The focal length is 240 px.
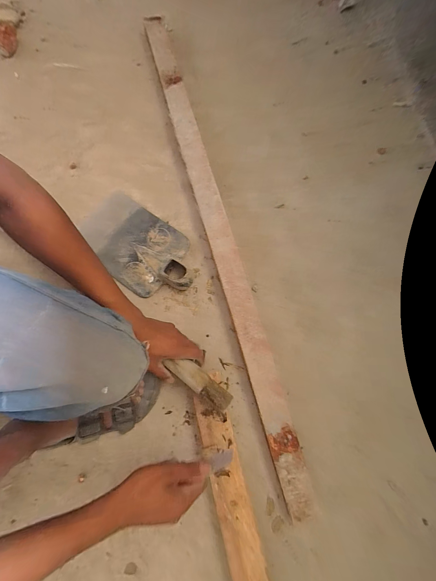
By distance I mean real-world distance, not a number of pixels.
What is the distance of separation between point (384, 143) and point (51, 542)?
982 millimetres

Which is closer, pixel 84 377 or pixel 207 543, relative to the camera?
pixel 84 377

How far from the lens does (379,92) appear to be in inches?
25.82

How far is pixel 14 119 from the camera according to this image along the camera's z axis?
0.61 metres

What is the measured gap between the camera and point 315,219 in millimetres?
571

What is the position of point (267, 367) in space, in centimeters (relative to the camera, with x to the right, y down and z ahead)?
(9.7, 15.1, 46.0)

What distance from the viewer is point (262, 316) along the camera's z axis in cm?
52.2

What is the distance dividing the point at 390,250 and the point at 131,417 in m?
0.66

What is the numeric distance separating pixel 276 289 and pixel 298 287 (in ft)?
0.16

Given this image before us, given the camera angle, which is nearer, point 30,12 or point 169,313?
point 169,313

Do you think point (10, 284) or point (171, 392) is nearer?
point (10, 284)

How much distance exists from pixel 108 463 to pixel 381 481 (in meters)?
0.52

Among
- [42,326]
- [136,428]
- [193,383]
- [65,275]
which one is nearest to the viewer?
[42,326]

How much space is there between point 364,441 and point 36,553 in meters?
0.53

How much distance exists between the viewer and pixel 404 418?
0.49 metres

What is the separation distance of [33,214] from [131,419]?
36.7 cm

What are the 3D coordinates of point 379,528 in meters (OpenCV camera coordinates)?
(0.296, 0.436, 0.432)

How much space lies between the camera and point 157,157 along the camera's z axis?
23.42 inches

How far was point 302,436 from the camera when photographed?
0.47 metres

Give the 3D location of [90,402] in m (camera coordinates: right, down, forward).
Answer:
(-0.158, 0.139, 0.292)

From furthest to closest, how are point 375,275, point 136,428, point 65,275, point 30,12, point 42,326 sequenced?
1. point 30,12
2. point 375,275
3. point 136,428
4. point 65,275
5. point 42,326

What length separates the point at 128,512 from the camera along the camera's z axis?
0.29m

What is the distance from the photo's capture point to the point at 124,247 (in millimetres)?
539
